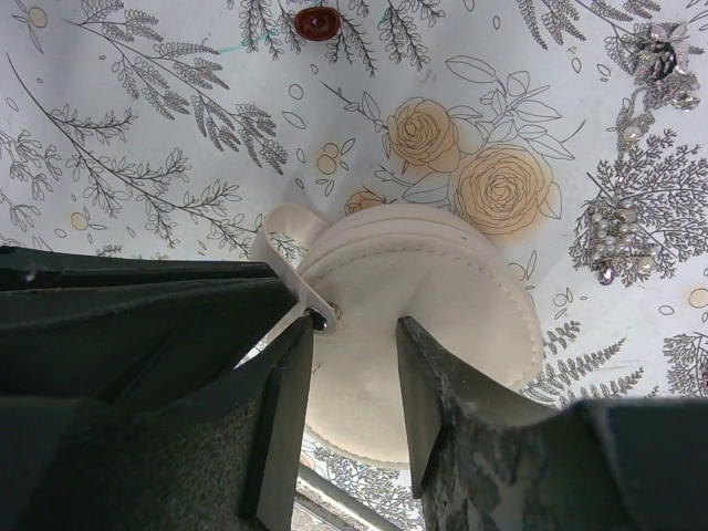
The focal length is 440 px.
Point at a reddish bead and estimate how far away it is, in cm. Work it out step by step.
Position in the image: (315, 22)
Endpoints: (294, 23), (340, 23)
Apparent size = 340 − 294 = 46 px
Actual size ≈ 1.8 cm
Depth = focal length × actual size ÷ apparent size = 440 × 1.8 ÷ 46 = 17.2 cm
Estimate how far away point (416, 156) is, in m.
0.182
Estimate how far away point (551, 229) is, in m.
0.185
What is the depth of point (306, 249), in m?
0.202
